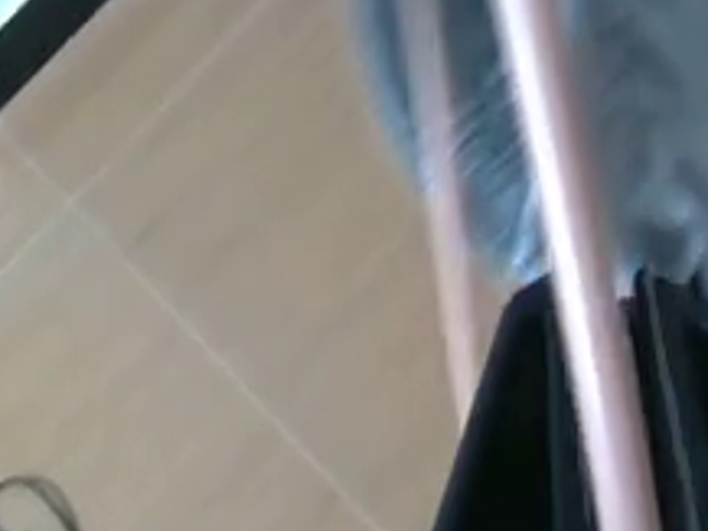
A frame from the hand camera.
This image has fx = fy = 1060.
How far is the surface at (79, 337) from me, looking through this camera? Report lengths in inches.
60.5 inches
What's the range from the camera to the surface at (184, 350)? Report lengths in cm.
144.0 centimeters
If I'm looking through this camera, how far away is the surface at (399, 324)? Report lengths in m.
1.287 meters
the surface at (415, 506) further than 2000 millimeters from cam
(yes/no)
no
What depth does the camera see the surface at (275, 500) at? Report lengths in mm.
1289 millimeters
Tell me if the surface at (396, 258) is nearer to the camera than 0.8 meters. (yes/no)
no
